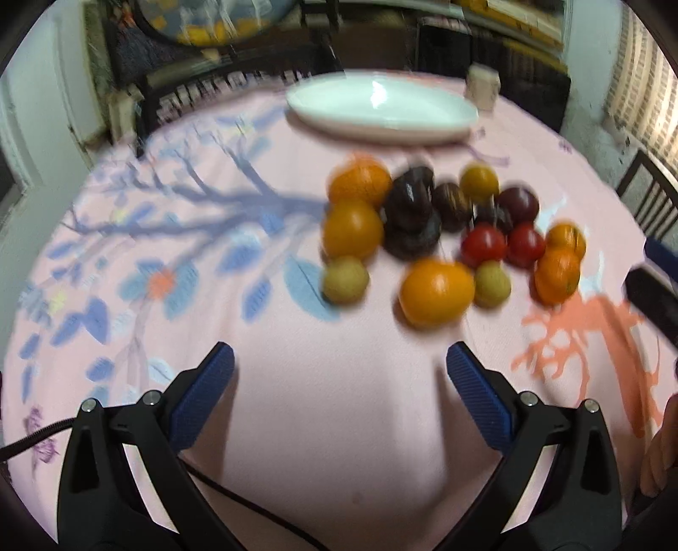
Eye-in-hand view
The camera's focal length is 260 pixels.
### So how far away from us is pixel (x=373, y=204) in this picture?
0.162 m

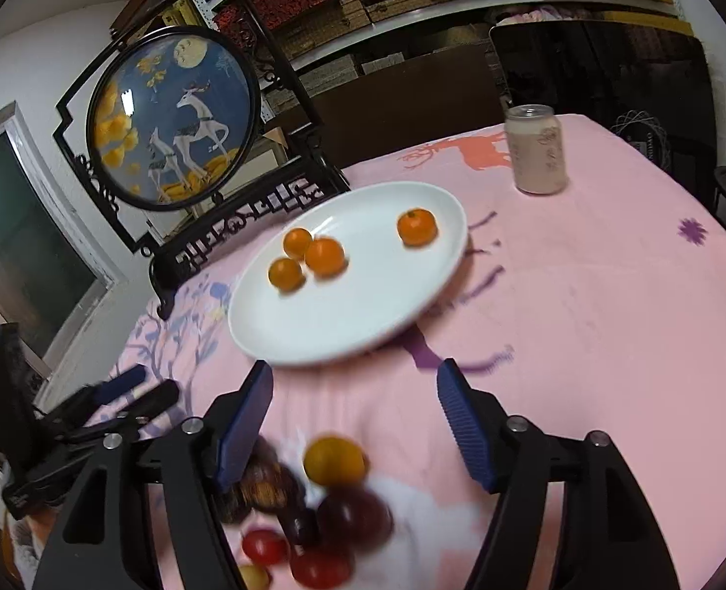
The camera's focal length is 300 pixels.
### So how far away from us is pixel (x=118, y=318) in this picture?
1.027 m

